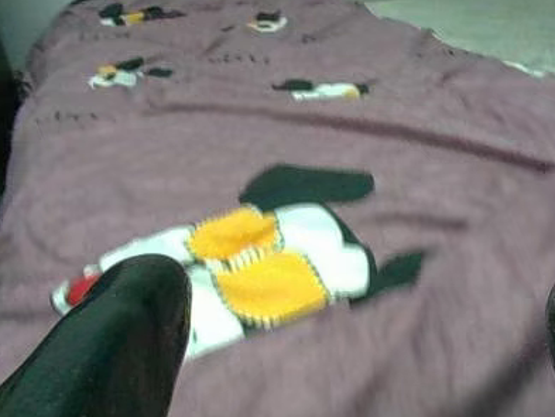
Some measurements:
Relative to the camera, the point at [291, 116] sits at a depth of 625 millimeters.
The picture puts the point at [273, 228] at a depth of 413 millimeters.
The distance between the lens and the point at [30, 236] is 470 millimeters.
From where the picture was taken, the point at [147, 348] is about 82 millimeters away.
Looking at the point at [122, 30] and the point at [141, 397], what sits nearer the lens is the point at [141, 397].
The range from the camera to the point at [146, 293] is 87 millimeters.
